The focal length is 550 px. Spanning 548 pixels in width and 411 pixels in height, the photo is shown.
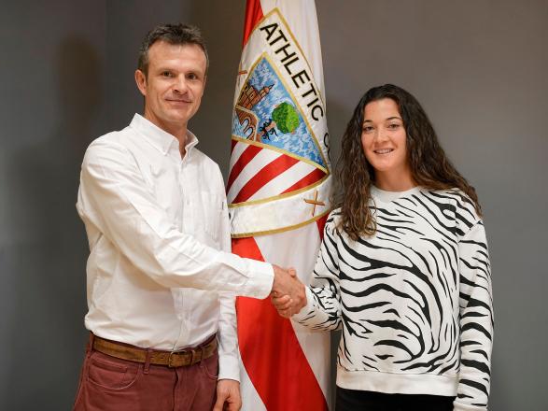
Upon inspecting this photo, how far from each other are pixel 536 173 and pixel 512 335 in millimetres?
611

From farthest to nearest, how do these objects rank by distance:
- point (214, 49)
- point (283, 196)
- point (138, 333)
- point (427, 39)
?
point (214, 49) > point (427, 39) > point (283, 196) > point (138, 333)

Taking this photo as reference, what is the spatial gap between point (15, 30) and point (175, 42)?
88 centimetres

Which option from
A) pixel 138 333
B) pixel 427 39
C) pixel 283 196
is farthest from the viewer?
pixel 427 39

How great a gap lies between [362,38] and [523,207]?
0.95m

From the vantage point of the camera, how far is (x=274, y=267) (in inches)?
61.9

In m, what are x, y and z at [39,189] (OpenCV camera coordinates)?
(-0.92, -0.06, 2.17)

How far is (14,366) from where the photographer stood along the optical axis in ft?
6.73

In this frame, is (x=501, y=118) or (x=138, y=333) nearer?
(x=138, y=333)

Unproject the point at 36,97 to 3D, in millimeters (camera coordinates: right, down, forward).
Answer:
(-930, -423, 2156)

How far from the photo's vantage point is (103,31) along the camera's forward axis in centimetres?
265

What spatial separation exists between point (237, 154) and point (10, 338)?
3.57 ft

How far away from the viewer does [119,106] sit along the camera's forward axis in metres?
2.71

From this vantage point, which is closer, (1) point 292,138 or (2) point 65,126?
(1) point 292,138

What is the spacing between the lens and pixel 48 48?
221 centimetres

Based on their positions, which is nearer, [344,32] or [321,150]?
[321,150]

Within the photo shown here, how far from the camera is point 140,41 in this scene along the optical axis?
8.86 ft

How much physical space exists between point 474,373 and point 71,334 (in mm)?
1647

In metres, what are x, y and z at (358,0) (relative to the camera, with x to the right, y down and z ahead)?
(0.36, -0.88, 2.34)

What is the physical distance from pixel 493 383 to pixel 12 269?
186 cm

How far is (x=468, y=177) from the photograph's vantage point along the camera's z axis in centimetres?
213

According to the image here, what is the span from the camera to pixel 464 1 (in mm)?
2135

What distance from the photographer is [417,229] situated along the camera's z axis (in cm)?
161
